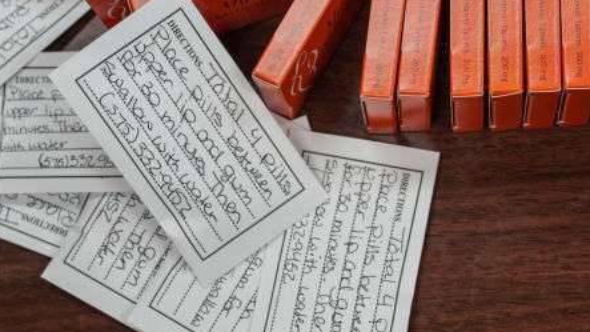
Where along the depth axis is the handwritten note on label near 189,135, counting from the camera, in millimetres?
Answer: Close to 585 mm.
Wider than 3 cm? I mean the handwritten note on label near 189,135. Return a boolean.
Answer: True
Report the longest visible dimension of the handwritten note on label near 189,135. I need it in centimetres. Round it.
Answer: Roughly 9 cm.
